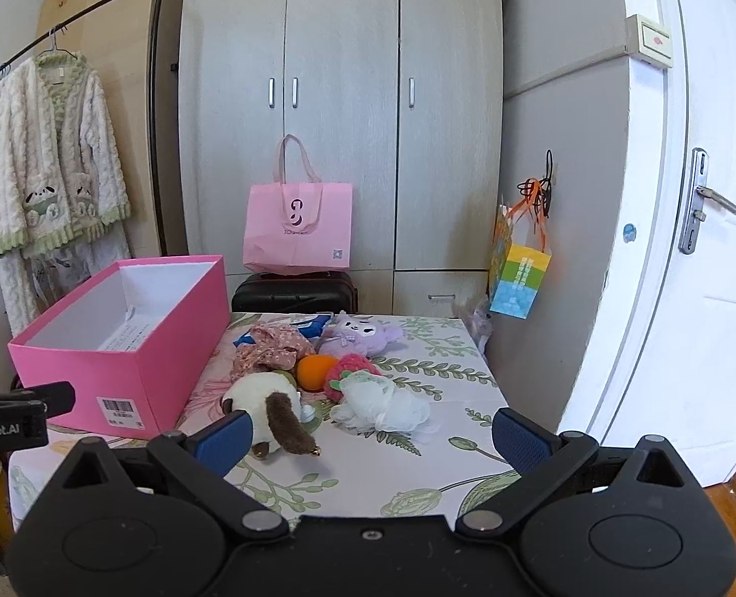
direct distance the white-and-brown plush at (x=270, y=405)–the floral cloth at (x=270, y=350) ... 12cm
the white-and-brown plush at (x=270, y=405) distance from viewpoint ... 27cm
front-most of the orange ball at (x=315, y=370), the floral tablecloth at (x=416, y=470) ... The floral tablecloth
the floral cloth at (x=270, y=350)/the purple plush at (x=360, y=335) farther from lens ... The purple plush
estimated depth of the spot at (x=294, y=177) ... 111cm
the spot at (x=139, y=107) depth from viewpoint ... 103cm
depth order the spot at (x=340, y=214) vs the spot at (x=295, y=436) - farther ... The spot at (x=340, y=214)
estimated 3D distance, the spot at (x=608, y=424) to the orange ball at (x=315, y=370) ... 75cm
